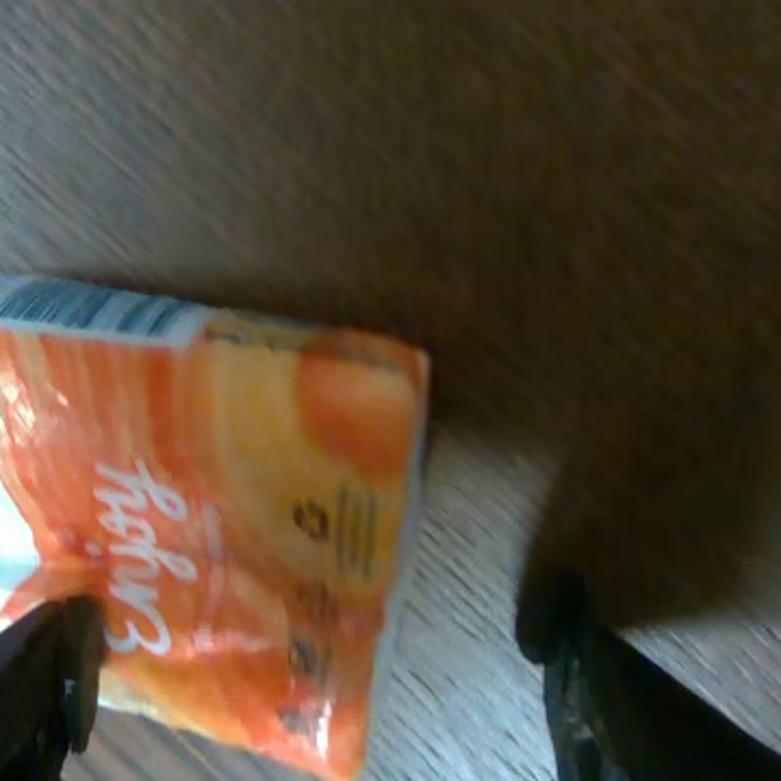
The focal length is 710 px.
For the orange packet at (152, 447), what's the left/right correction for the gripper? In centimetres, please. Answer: Left by 1.8 cm.
